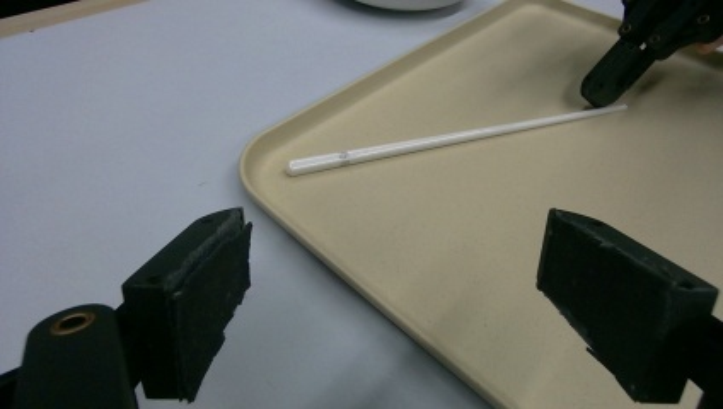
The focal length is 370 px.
> I need to know if the spot at pixel 200,305 is closer than 9.2 centimeters to the camera.
a: No
b: Yes
b: Yes
> which of the tray seen at 280,200 and the stick seen at 452,140 does the camera see from farther away
a: the tray
b: the stick
b: the stick
> what is distance of the spot at pixel 75,391 to the camera
a: 4.6 centimeters
b: 3.0 centimeters
a: 4.6 centimeters
> Camera distance of the spot at pixel 549,40?
a: 33.6 centimeters
b: 48.3 centimeters
c: 69.3 centimeters
a: 33.6 centimeters
> With the spot at pixel 202,196 as zero, what's the depth of the spot at pixel 698,145?
a: 2.3 centimeters
b: 4.9 centimeters
b: 4.9 centimeters
> How far does the spot at pixel 217,275 lie from the point of view of this shot?
a: 7.7 centimeters
b: 14.3 centimeters
a: 7.7 centimeters
